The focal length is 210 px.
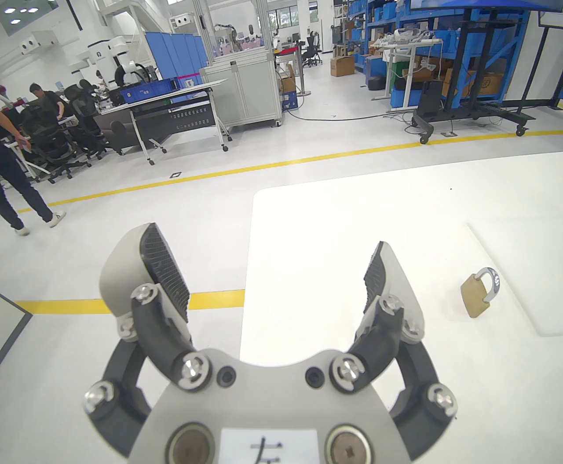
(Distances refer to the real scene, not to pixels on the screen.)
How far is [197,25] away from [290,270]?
3.39m

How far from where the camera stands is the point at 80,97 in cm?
300.5

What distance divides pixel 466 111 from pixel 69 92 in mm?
5345

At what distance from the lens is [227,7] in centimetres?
235.6

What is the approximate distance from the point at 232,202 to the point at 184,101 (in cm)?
166.8

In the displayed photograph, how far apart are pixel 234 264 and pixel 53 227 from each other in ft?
7.37

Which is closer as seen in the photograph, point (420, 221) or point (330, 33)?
point (420, 221)

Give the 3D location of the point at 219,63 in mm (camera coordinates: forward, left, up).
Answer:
(2556, 684, 2134)

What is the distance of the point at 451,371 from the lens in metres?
0.21

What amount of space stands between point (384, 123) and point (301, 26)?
5420mm

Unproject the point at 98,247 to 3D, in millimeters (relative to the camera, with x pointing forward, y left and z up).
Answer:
(1688, 1458, -124)

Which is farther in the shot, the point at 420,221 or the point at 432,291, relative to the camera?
the point at 420,221

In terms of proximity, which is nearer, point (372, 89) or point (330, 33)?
point (372, 89)

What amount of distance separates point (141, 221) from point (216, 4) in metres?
2.72

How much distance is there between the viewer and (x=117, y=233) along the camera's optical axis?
178.8cm

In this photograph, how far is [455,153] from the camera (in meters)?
1.79

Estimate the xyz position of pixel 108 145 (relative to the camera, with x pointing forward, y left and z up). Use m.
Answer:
(3.623, 2.975, 1.565)

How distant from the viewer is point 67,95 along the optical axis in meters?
2.99

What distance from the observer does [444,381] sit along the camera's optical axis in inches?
8.26

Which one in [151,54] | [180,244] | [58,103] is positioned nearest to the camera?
[180,244]

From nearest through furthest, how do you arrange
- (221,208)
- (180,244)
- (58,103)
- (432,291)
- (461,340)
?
(461,340), (432,291), (180,244), (221,208), (58,103)

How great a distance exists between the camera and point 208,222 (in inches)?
65.31

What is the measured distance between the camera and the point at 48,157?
3.06 meters
